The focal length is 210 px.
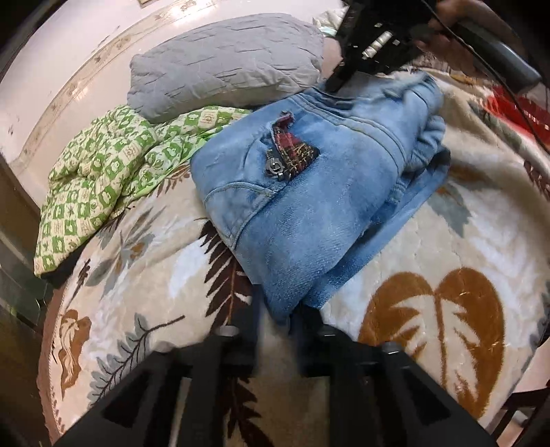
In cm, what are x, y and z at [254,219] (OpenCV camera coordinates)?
(-1.1, -0.9, 11.9)

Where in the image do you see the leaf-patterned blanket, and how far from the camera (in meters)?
(447, 268), 0.100 meters

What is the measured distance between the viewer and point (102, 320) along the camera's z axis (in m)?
0.173

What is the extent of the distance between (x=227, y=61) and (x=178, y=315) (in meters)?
0.534

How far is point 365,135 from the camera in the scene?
0.093 m

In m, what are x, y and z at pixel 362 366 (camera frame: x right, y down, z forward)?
(0.032, 0.047, 0.061)

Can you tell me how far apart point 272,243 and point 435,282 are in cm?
10.3

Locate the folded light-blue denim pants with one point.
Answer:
(309, 193)

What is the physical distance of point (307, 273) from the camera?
0.320 feet

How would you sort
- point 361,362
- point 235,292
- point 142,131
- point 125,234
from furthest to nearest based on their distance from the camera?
point 142,131 → point 125,234 → point 235,292 → point 361,362

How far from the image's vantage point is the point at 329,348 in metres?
0.072

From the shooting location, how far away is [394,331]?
94 millimetres

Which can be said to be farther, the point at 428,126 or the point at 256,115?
the point at 256,115

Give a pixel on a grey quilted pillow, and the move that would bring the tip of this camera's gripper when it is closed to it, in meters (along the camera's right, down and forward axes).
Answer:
(227, 62), offset (-0.112, -0.453, 0.240)

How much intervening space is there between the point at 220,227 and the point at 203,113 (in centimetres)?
41.8

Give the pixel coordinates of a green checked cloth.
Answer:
(103,179)

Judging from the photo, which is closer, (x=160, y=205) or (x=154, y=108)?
(x=160, y=205)

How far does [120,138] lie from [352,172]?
50.9 cm

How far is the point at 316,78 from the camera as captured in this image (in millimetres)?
411

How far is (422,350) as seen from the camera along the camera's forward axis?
3.15 inches

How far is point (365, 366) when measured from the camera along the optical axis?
2.48 inches
